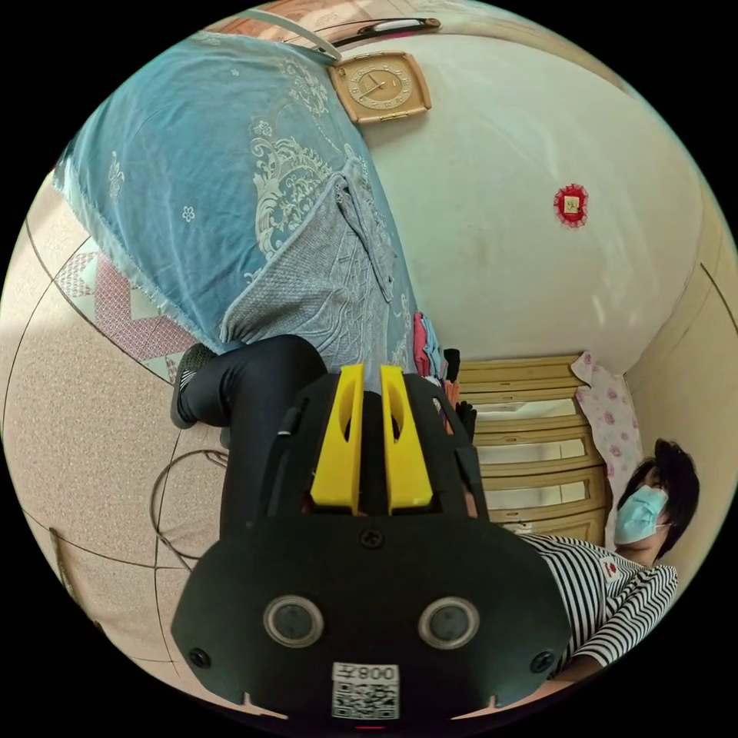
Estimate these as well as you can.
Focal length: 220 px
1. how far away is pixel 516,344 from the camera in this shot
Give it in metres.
Along the camera's viewing axis, pixel 516,344 is 1.800 m out.
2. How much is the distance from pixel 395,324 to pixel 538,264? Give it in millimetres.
The 3D distance between pixel 395,324 and pixel 538,264 comes to 1161 mm.
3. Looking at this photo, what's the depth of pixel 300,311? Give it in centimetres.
The camera is separated from pixel 300,311 by 36.3 cm.
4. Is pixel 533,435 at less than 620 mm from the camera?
no
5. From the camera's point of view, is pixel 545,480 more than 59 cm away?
yes
